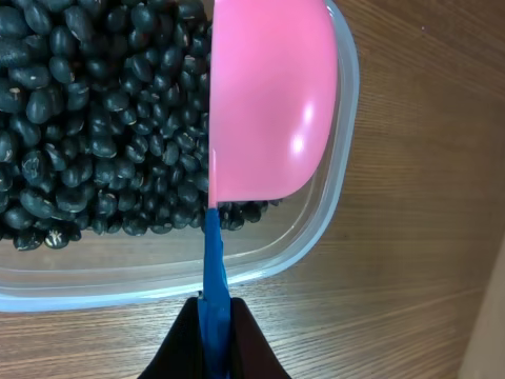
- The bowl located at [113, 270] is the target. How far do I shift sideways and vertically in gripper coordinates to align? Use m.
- 0.058 m to the left / 0.049 m down.
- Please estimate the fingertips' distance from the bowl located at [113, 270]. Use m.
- Approx. 0.112 m.
